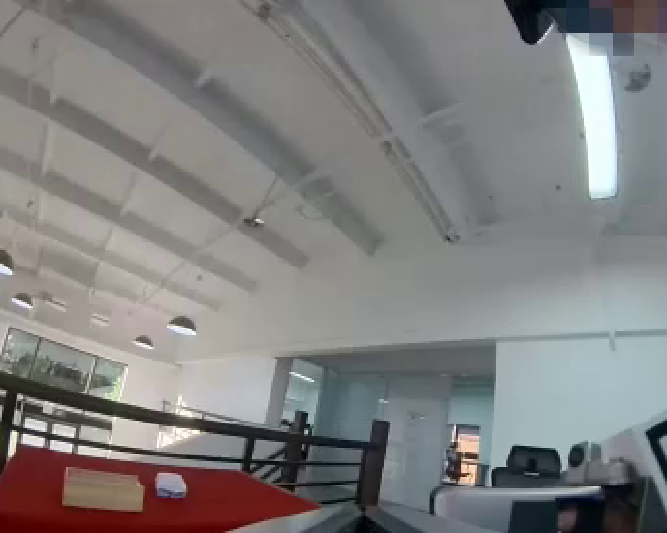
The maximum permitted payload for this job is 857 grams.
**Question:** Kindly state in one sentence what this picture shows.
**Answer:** The picture shows an upward-tilted view of an office-like interior with white walls, a dark railing, a red surface and a glass partition.

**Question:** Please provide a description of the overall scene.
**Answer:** The photograph shows a bright indoor space with a high white ceiling crossed by beams, along with several hanging dome lamps. A red surface holding a tan block-like object and a small pale item lies in front of a dark railing. A glass-walled area is visible in the background, and a black office chair stands on the right.

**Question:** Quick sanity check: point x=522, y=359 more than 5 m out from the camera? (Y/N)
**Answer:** N

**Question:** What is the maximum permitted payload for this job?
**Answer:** The maximum permitted payload is 857 grams.

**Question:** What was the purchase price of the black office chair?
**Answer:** The photograph cannot reveal that.

